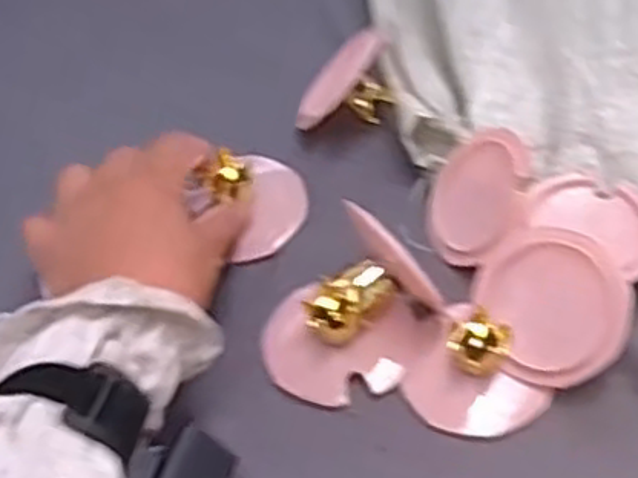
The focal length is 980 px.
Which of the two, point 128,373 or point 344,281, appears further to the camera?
point 344,281

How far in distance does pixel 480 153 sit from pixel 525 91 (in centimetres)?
5.8

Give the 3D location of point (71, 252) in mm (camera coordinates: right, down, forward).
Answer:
(-111, 7, 464)

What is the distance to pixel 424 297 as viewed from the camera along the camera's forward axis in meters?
0.486

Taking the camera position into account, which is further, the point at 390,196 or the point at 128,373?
the point at 390,196

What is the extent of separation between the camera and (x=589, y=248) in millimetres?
457

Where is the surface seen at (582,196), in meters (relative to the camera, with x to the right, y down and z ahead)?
(0.139, -0.022, 0.504)

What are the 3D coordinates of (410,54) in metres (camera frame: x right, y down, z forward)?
(0.056, -0.112, 0.595)

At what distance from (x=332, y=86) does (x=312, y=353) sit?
0.560ft

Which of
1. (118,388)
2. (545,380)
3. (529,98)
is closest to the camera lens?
(118,388)

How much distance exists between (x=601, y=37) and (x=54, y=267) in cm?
30.8

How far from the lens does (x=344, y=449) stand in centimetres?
46.1

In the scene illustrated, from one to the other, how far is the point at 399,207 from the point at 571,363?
0.482 ft

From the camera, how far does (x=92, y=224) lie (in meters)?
0.479

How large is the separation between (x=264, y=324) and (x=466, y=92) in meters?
0.183

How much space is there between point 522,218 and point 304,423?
0.497ft

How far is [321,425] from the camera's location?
0.467 meters

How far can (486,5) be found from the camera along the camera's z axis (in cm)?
58.5

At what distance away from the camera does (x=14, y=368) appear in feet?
1.299

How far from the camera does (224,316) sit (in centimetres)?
50.7

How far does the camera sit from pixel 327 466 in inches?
17.99

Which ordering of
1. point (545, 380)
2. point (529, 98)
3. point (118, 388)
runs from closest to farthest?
point (118, 388), point (545, 380), point (529, 98)
